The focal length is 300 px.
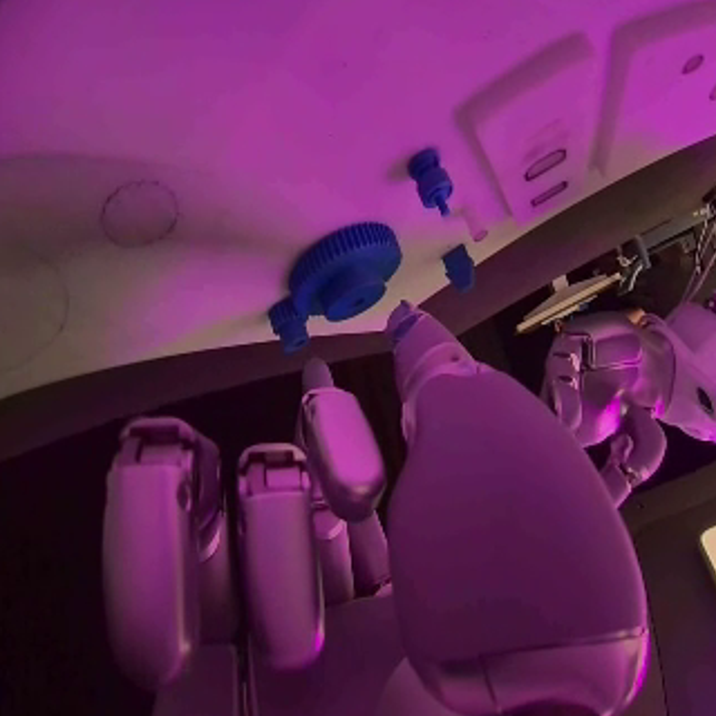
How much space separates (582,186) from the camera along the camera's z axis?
0.163 meters

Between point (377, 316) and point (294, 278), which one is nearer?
point (294, 278)

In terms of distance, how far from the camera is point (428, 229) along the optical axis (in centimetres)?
16.6

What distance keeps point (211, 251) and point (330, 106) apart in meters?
0.059

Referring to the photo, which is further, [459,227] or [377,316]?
[377,316]

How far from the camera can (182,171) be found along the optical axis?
0.072 meters

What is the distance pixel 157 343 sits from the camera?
0.438 ft

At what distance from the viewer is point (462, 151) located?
113 mm

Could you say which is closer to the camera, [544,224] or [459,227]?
[459,227]

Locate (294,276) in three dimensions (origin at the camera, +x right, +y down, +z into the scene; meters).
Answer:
(-0.031, -0.032, 0.145)

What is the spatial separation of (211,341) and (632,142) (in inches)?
10.24

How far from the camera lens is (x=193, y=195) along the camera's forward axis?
81 mm

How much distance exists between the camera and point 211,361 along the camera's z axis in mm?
195

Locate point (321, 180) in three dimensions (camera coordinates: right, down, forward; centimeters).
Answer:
(-1.4, -5.1, 10.2)

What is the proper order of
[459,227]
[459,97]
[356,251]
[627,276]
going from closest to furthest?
[459,97] < [356,251] < [459,227] < [627,276]

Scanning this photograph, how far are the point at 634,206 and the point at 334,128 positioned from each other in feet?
1.197

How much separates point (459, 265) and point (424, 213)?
0.212ft

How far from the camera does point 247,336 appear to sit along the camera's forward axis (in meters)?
0.183

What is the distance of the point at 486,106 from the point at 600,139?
0.089m

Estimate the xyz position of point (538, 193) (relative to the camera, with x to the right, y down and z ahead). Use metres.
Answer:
(0.101, -0.081, 0.148)

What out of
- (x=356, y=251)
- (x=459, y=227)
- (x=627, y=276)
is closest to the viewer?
(x=356, y=251)

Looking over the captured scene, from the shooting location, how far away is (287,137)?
0.080 metres

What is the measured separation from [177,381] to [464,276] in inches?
8.11
